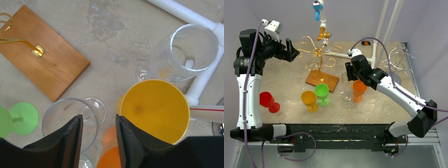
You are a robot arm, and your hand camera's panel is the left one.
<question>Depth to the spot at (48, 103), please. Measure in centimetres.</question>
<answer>~34.7 cm</answer>
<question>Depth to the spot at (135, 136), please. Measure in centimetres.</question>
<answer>~9.8 cm</answer>
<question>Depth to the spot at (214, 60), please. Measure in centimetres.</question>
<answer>~18.7 cm</answer>
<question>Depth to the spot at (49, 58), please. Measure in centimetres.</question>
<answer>~33.9 cm</answer>
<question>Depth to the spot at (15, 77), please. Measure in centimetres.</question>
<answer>~35.1 cm</answer>
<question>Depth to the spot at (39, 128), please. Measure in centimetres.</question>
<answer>~34.1 cm</answer>
